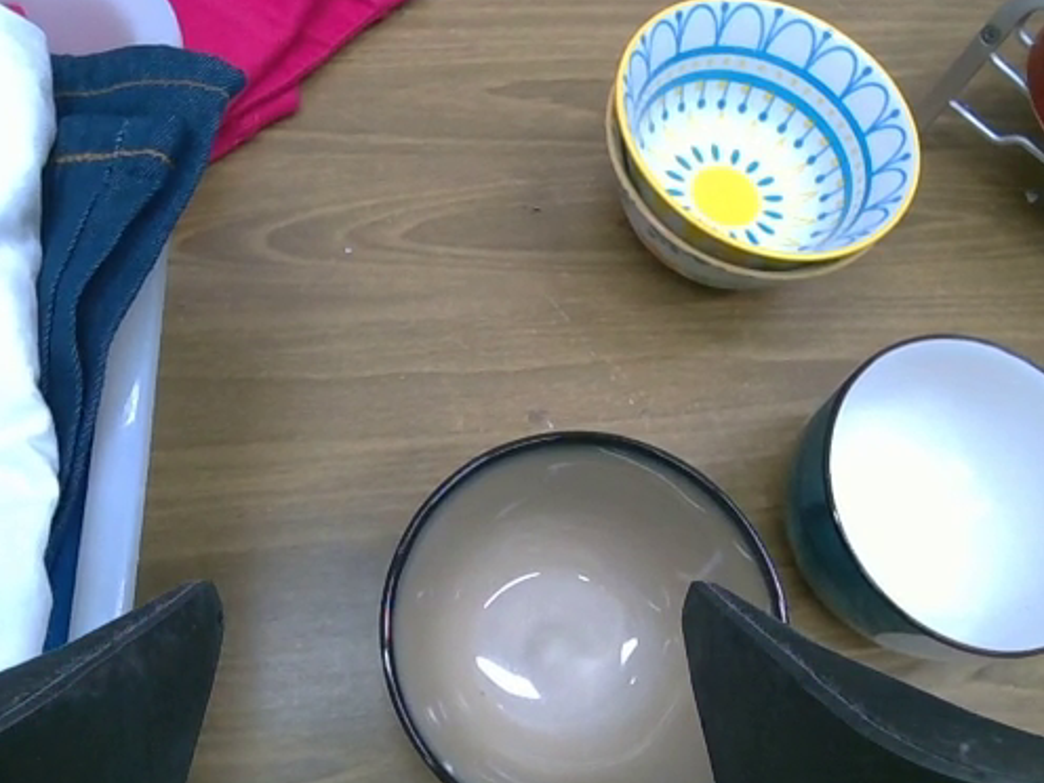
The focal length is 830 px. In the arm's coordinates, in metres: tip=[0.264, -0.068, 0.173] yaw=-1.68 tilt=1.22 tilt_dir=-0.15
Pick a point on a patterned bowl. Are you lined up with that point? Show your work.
Patterned bowl: at (771, 142)
Where the gripper would land if lowered straight down: (424, 678)
Gap right in the image: about 0.146 m
Gap up in the image: about 0.234 m
Image right, in the arm's axes = (cos(yaw), sin(yaw)) = (cos(-1.68), sin(-1.68)) = (-0.109, -0.994)
Image up, in the arm's axes = (-sin(yaw), cos(yaw)) = (0.994, -0.109)
Move = gap right * image right + gap up * image up = 0.146 * (-0.109, -0.994) + 0.234 * (0.994, -0.109) = (0.217, -0.171) m
Target = tip + move = (0.264, -0.068) + (0.217, -0.171) = (0.481, -0.239) m
Length of the move = sqrt(0.217^2 + (-0.171)^2) = 0.276 m
Lined up (within 0.02 m)? 0.276 >= 0.02, so no
